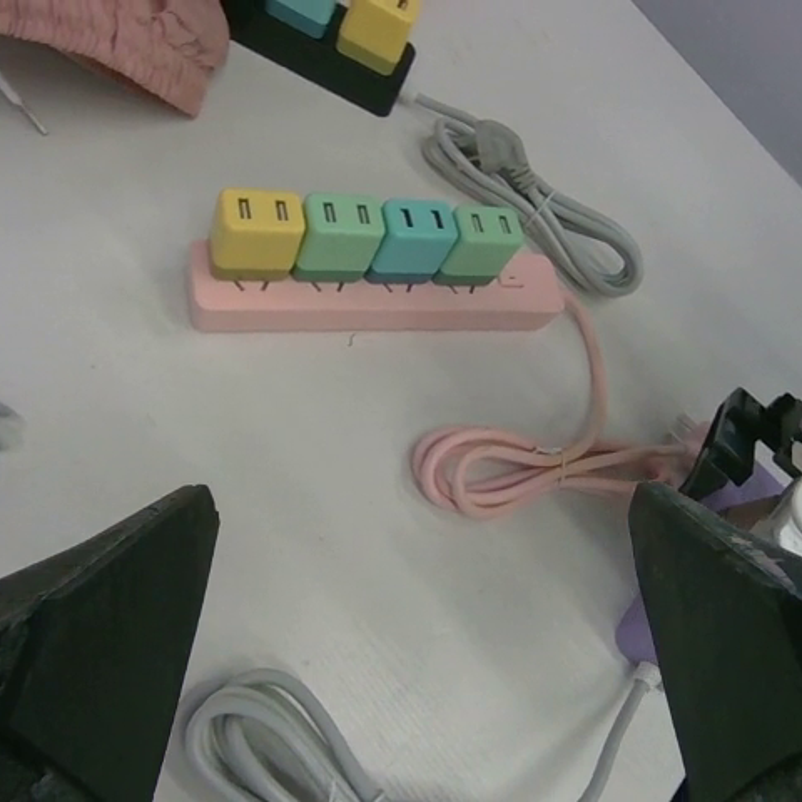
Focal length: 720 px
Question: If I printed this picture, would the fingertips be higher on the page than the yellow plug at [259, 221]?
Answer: No.

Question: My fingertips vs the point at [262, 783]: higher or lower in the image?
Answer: Higher.

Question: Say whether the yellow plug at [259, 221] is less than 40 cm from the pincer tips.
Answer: Yes.

